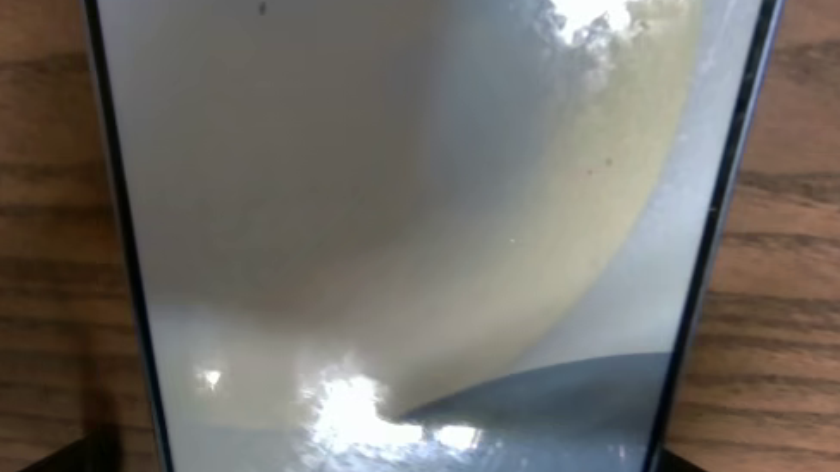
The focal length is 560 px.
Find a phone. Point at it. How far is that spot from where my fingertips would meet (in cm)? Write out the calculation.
Where the fingertips would meet: pixel (367, 470), depth ≈ 9.5 cm
Phone: pixel (424, 219), depth ≈ 7.2 cm
Forward = object depth - fingertip depth = 7.2 - 9.5 = -2.3 cm
Right of the fingertips ≈ 0.7 cm
Down from the fingertips ≈ -4.0 cm
Distance = √(forward² + right² + down²) = √((-2.3)² + 0.7² + (-4.0)²) = 4.7 cm
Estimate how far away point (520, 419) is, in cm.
8.2
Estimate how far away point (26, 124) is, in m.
0.074
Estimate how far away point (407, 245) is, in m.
0.073
